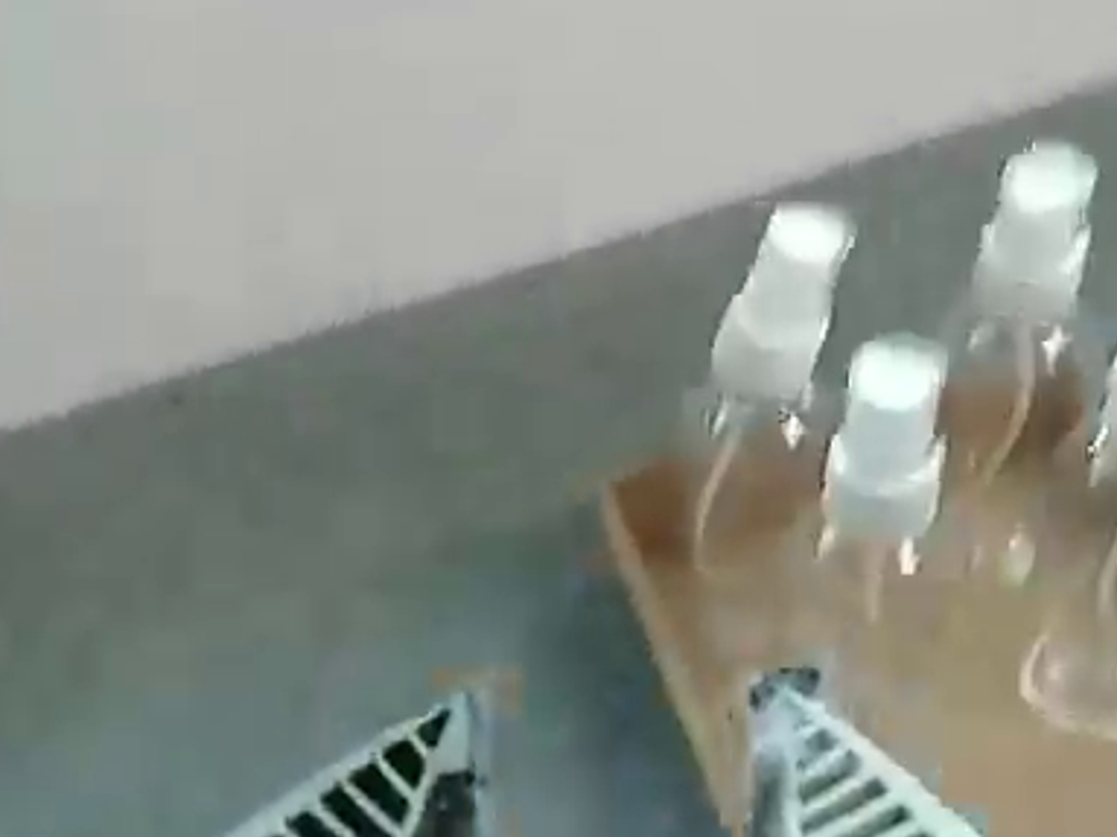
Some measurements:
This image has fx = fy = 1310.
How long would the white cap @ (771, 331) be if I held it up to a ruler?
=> 4.4 centimetres
